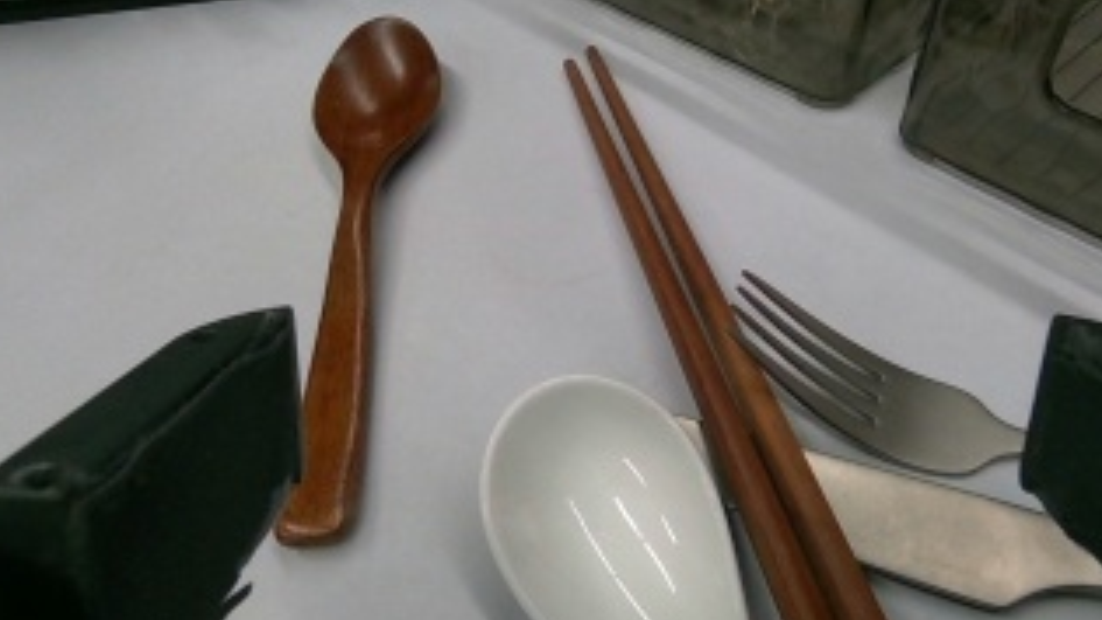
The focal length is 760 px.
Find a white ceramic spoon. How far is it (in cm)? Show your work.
Location: (603, 509)
Edges: (509, 577), (722, 519)
Size in the image = √((722 − 509)² + (577 − 519)²) = 221 px
Physical size ≈ 3.9 cm
Distance from the camera = focal length × physical size ÷ size in the image = 760 × 3.9 ÷ 221 = 13.4 cm
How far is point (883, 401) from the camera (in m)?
0.164
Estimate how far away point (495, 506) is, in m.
0.139
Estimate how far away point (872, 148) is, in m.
0.223
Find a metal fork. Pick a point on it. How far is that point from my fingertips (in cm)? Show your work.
Where the fingertips would meet: pixel (643, 321), depth ≈ 11.2 cm
Metal fork: pixel (911, 418), depth ≈ 16.1 cm
Ahead = object depth − fingertip depth = 16.1 − 11.2 = 4.9 cm
Right of the fingertips ≈ 6.1 cm
Down from the fingertips ≈ 2.3 cm
Straight-line distance = √(ahead² + right² + down²) = √(4.9² + 6.1² + 2.3²) = 8.2 cm
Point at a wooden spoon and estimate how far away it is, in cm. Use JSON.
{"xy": [379, 78], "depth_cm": 23.9}
